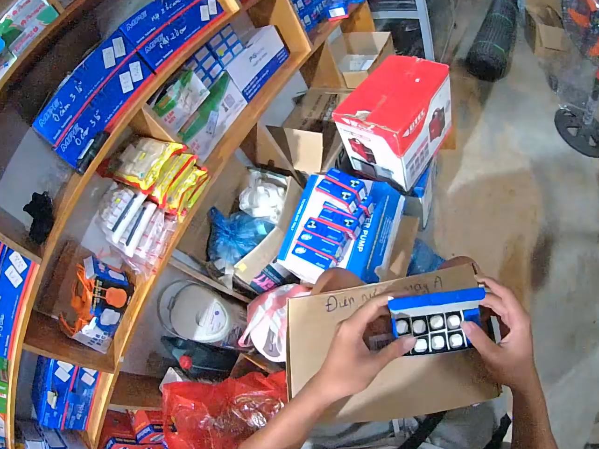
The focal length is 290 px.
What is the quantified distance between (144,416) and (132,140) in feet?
2.966

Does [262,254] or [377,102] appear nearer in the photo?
[377,102]

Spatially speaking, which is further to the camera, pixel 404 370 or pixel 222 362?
pixel 222 362

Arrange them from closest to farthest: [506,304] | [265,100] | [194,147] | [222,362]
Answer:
[506,304] < [194,147] < [265,100] < [222,362]

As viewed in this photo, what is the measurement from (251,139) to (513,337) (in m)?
1.011

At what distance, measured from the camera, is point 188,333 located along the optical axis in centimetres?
86.4

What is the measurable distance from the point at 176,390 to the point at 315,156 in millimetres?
914

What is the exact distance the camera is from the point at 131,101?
1.805 feet

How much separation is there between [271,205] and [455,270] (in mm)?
667

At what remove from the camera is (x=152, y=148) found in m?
0.622

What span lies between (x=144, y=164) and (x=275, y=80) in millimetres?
531

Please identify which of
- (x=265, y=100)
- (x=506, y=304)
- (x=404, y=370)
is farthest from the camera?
(x=265, y=100)

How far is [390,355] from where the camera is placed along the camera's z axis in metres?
0.287

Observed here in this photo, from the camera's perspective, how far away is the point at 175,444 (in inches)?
26.49

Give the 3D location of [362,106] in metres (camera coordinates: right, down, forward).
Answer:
(0.179, -0.347, 0.776)

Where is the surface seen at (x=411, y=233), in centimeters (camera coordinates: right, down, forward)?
(37.4, 2.9, 91.2)

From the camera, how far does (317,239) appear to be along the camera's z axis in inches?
30.41

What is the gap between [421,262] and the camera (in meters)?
0.926

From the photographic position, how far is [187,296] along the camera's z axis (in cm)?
90.7

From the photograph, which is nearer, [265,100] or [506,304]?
[506,304]

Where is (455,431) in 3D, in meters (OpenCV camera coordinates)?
(0.236, 0.326, 0.311)

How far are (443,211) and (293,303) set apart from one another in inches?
36.48

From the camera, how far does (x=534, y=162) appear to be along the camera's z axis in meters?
1.046
